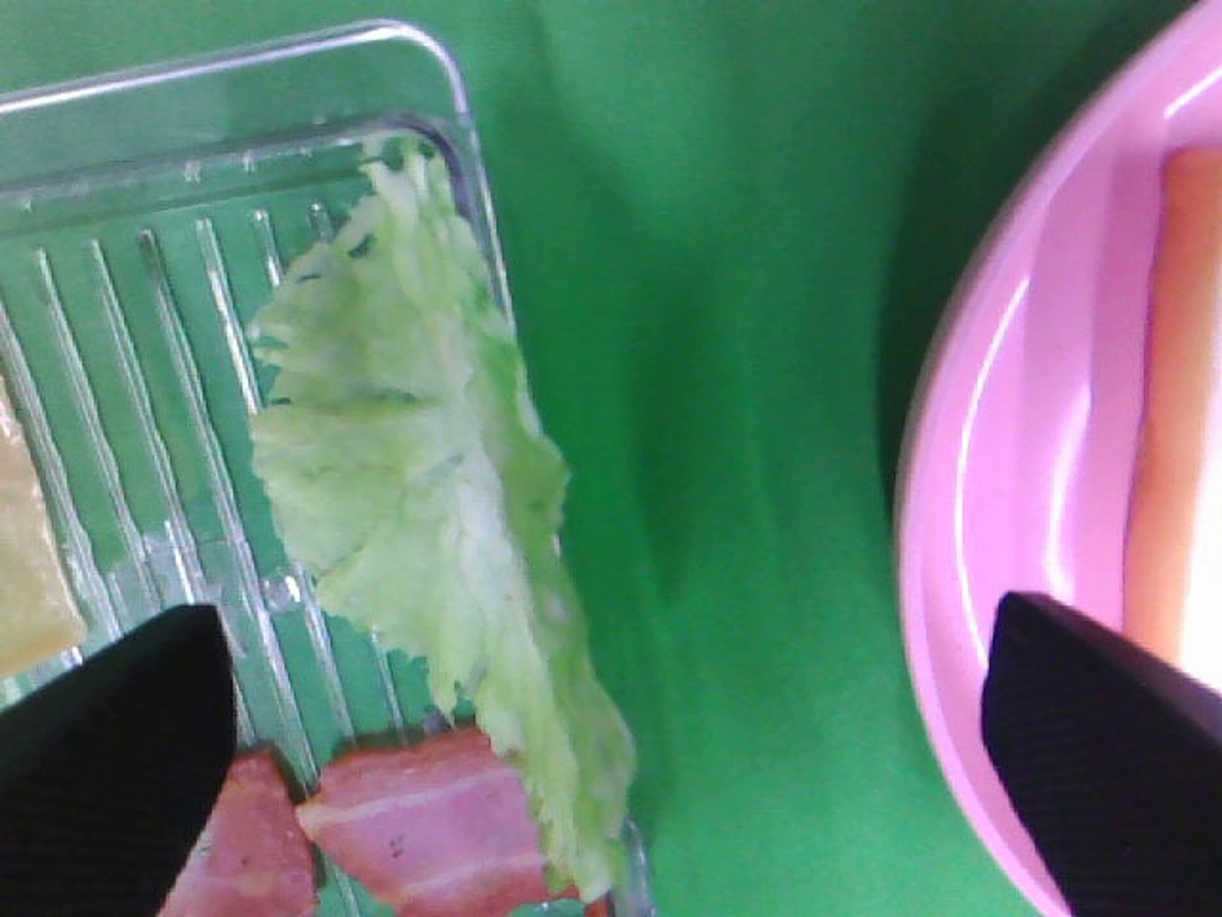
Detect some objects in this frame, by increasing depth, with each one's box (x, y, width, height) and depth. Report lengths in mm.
- beige bread slice: [1123, 149, 99, 541], 162 mm
- pink plate: [897, 0, 325, 917], 175 mm
- clear plastic tray: [0, 21, 510, 766], 176 mm
- pink meat slice: [298, 728, 258, 189], 206 mm
- pink meat slice: [158, 749, 159, 168], 210 mm

